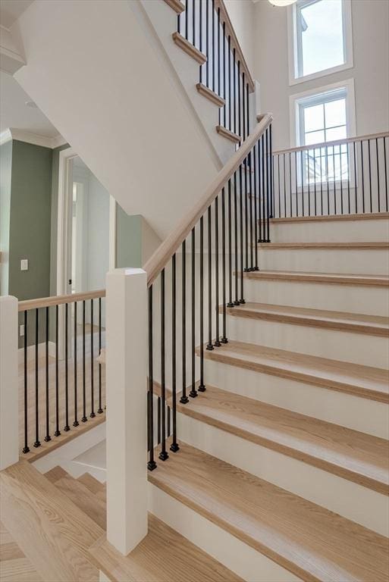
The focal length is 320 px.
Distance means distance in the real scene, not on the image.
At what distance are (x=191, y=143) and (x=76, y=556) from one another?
2.41 meters

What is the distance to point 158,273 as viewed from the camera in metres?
1.30

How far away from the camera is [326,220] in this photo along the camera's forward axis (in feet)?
8.16

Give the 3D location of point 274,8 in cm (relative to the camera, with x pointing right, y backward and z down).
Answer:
(128, -507, -451)

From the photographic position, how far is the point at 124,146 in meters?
2.54

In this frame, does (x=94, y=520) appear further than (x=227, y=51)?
No

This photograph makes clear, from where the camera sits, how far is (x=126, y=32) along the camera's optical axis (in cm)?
184

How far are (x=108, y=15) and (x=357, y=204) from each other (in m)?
3.84

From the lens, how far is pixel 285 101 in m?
4.94

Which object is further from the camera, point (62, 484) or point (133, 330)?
point (62, 484)

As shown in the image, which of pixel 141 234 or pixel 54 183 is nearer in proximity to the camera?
pixel 141 234

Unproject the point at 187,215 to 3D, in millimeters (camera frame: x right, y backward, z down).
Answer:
(-32, -1507, -358)

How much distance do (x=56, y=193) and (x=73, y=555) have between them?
4231mm

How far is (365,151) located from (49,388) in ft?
16.0

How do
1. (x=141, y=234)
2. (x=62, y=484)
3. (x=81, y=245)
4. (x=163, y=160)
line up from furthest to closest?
(x=81, y=245) > (x=141, y=234) > (x=163, y=160) > (x=62, y=484)

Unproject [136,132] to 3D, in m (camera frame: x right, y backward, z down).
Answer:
(-0.43, -2.38, -1.19)

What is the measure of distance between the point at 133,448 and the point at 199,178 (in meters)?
2.02

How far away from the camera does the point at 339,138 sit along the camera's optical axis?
4.57 meters

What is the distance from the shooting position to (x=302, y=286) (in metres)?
2.01

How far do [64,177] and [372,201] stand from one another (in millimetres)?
4227

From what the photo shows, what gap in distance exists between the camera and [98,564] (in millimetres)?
1126

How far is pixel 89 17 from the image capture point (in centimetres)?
186

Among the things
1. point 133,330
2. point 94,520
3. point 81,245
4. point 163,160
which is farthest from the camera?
point 81,245
